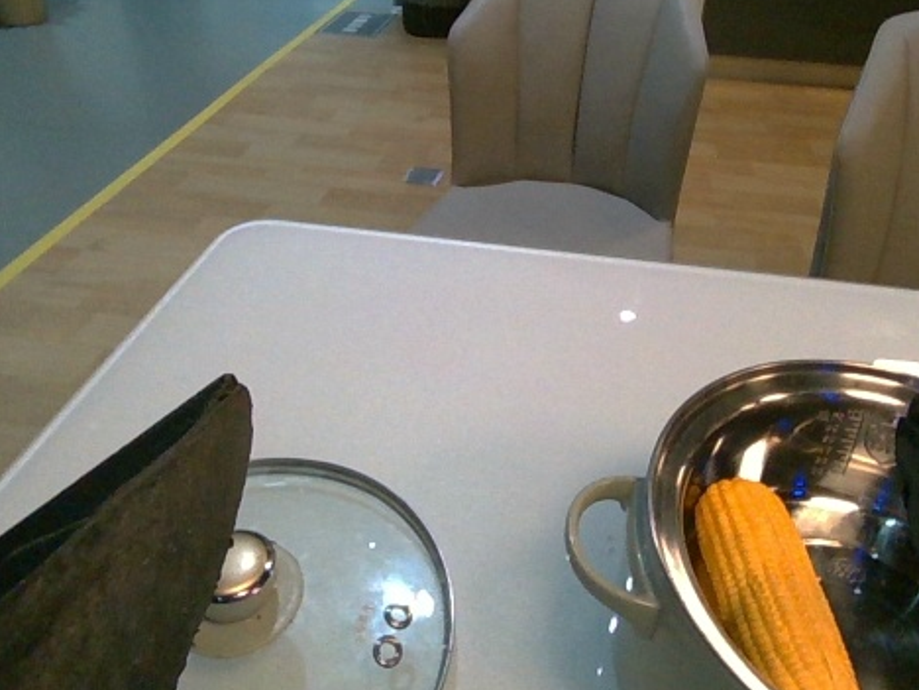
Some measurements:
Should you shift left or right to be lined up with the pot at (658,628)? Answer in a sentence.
With respect to the fingers, the pot at (658,628) is located on the right.
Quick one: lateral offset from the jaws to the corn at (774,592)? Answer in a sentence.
The left/right displacement of the corn at (774,592) relative to the tool tip is 11.8cm right.
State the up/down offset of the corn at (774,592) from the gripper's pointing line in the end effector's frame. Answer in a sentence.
In the end effector frame, the vertical misalignment between the approach axis and the corn at (774,592) is 24.7cm down.
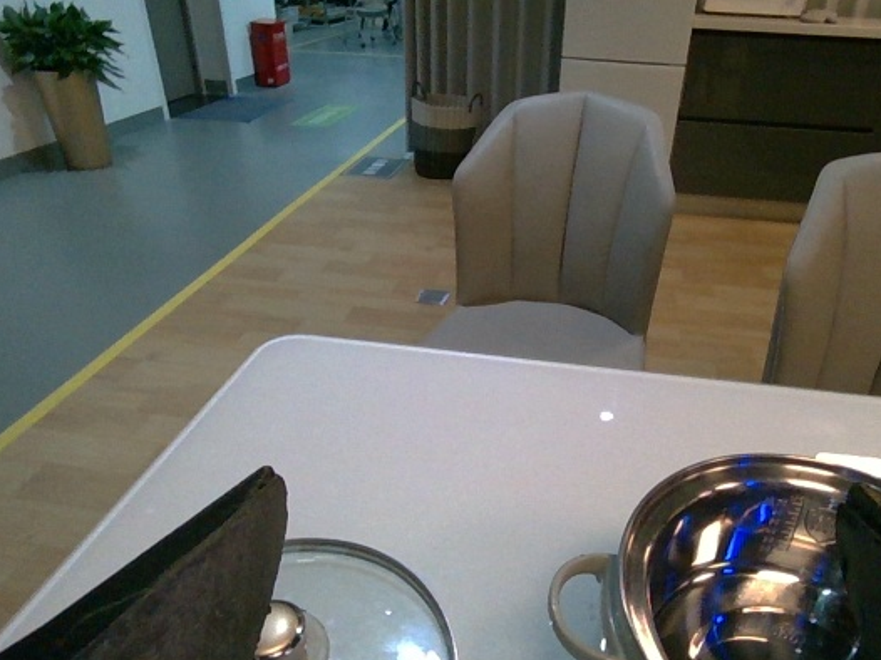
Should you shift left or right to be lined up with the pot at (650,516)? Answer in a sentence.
With respect to the fingers, the pot at (650,516) is located on the right.
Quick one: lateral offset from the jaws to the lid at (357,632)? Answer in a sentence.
The left/right displacement of the lid at (357,632) relative to the tool tip is 10.9cm left.
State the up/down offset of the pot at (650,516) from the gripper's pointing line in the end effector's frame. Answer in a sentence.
In the end effector frame, the vertical misalignment between the approach axis and the pot at (650,516) is 21.7cm down.
